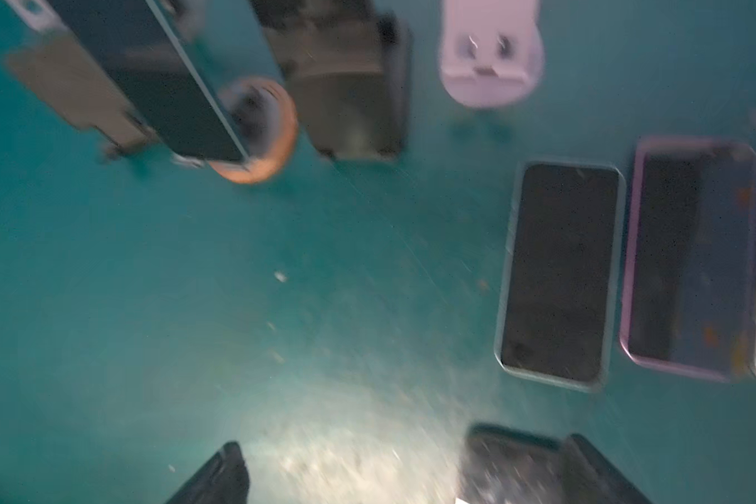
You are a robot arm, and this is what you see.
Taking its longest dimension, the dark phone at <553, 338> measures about 6 inches.
